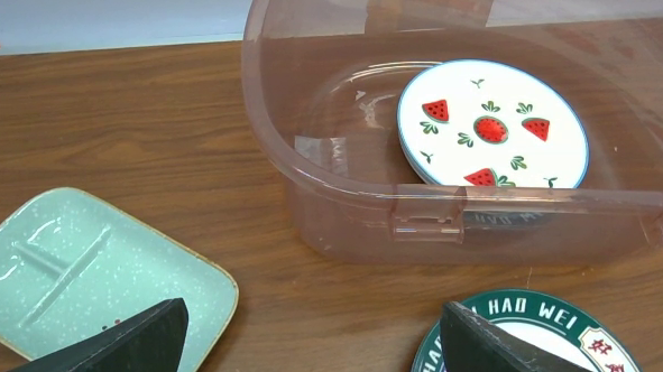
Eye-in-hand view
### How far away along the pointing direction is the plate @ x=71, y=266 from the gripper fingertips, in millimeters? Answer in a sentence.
In the pointing direction, the distance still to close between the jaws and the plate @ x=71, y=266 is 152 millimeters.

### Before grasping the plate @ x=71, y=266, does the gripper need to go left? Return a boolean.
true

